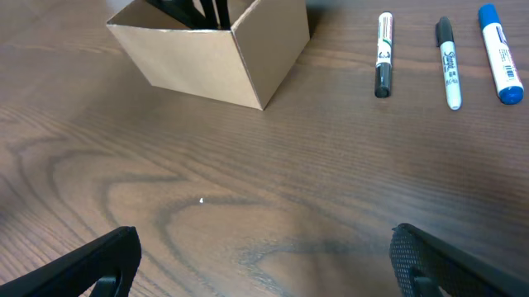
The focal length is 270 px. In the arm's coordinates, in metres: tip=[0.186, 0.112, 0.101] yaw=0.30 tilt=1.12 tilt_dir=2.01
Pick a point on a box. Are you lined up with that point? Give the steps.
Box: at (226, 65)
Where the gripper would land if lowered straight down: below the picture
Offset right in the picture ≈ -0.051 m
Offset up in the picture ≈ 0.192 m
Picture right, in the arm's axes = (cos(yaw), sin(yaw)) = (cos(0.30), sin(0.30)) = (0.955, 0.296)
Picture up, in the arm's axes = (-sin(yaw), cos(yaw)) = (-0.296, 0.955)
Move = offset right × picture right + offset up × picture up = -0.051 × (0.955, 0.296) + 0.192 × (-0.296, 0.955) = (-0.106, 0.168) m
New position = tip + move = (0.186, 0.112) + (-0.106, 0.168) = (0.080, 0.280) m
Distance to move = √((-0.106)² + 0.168²) = 0.199 m
Lined up (within 0.02 m)? 0.199 ≥ 0.02, so no
